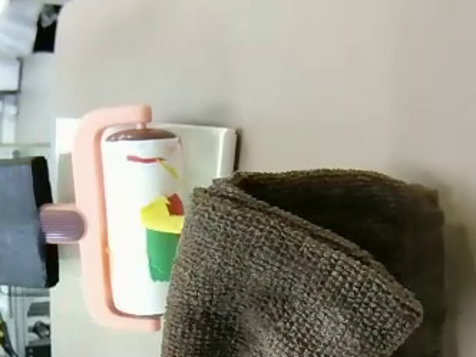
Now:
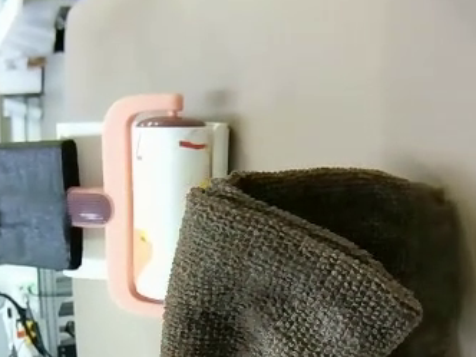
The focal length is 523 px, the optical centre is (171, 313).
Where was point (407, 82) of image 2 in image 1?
[419, 96]
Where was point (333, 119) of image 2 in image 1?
[338, 129]
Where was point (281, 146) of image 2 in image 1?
[281, 153]
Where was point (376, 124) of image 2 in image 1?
[384, 135]
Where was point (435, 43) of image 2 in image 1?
[449, 60]
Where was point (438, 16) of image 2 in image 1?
[454, 34]
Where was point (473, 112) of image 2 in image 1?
out of view
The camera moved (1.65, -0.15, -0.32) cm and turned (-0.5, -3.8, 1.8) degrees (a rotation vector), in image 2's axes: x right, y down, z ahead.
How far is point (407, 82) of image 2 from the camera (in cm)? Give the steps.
Same point in image 1: (419, 96)
Lens distortion: too large to triangulate
Depth ≈ 18.4 cm
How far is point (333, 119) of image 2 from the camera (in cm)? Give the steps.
Same point in image 1: (338, 129)
Lens distortion: too large to triangulate
Depth ≈ 24.0 cm
